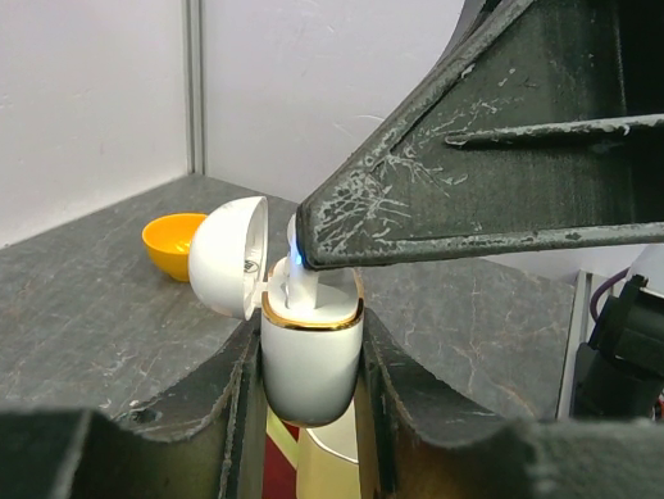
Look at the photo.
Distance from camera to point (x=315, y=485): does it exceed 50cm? Nope
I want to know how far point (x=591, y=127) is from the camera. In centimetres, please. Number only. 10.1
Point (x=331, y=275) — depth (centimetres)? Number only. 11.6
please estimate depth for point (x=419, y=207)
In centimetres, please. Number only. 10.0
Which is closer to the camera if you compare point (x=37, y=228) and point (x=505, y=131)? point (x=505, y=131)
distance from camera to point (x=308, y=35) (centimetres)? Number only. 81.8
